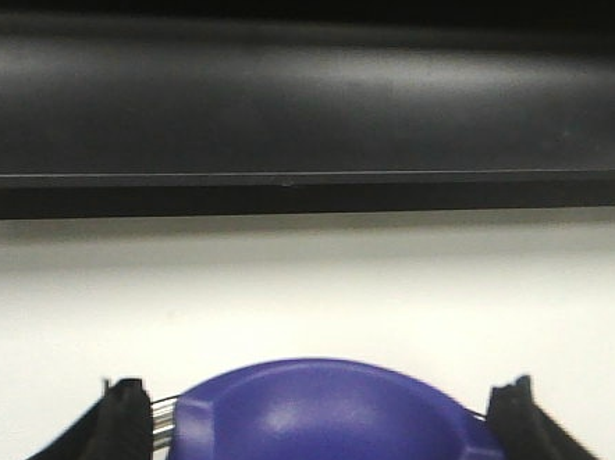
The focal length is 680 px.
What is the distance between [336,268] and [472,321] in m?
0.10

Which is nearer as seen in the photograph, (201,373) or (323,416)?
(323,416)

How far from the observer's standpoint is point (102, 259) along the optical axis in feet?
1.35

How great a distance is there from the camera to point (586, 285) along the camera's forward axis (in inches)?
18.85

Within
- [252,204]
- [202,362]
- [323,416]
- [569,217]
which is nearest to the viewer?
[323,416]

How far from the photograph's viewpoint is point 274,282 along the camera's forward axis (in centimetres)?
43.5

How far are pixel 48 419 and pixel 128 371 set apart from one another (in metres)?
0.06

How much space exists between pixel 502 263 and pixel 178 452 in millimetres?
386

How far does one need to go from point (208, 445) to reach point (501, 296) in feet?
1.26

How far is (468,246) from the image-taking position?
458 millimetres

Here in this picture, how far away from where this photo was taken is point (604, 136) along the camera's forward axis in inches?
16.16

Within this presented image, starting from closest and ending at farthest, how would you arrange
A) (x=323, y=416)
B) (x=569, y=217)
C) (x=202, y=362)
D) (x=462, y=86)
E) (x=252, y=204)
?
(x=323, y=416) < (x=252, y=204) < (x=462, y=86) < (x=202, y=362) < (x=569, y=217)

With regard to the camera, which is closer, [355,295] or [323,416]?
[323,416]

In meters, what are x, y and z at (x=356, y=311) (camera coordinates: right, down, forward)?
(0.032, 0.054, 0.449)

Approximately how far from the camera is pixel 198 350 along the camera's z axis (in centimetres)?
43.2

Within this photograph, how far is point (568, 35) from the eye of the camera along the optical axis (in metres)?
0.42

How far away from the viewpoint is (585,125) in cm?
41.0

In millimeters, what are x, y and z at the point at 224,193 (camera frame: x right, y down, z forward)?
(-42, -18, 350)

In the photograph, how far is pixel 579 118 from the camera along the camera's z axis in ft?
1.35

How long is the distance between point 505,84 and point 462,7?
0.168ft

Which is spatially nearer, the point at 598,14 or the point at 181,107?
the point at 181,107

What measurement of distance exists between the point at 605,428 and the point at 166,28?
0.41 m

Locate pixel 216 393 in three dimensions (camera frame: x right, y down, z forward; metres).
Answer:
(-0.016, 0.029, 0.119)
